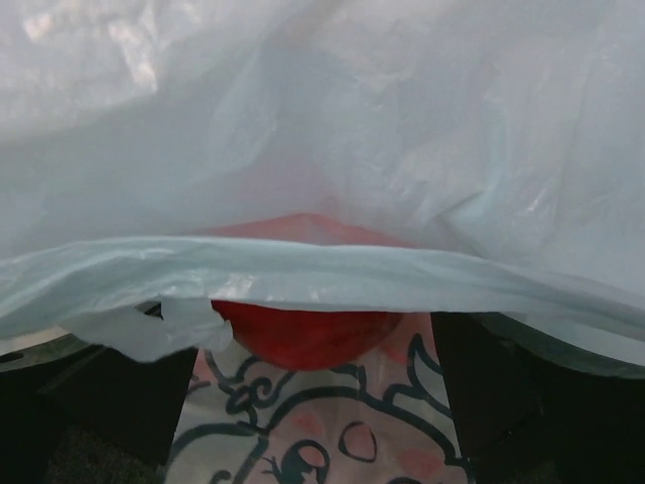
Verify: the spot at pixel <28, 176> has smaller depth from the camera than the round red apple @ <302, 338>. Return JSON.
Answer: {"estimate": false}
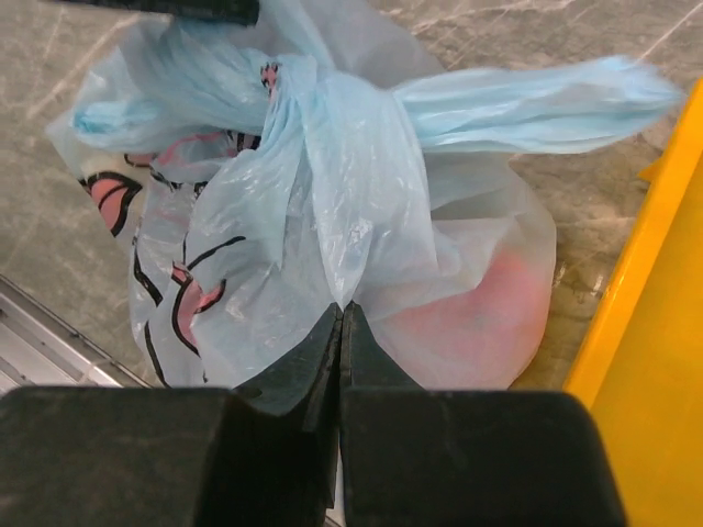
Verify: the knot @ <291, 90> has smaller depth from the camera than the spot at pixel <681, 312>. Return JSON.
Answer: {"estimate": true}
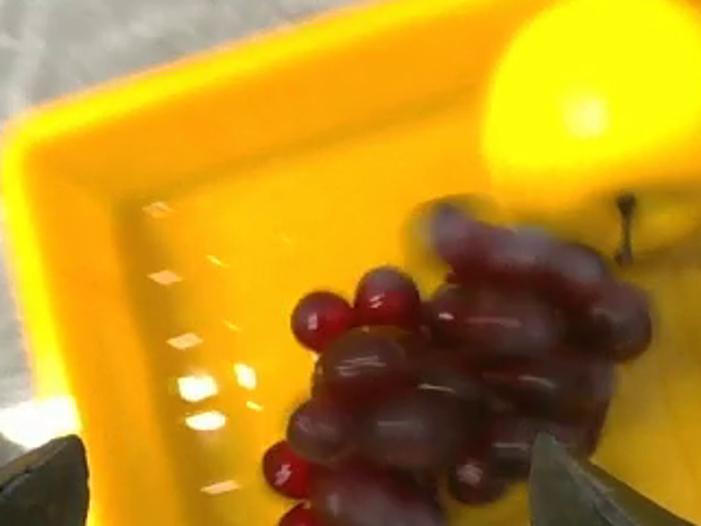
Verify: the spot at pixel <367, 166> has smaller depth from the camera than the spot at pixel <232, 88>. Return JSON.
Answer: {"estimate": false}
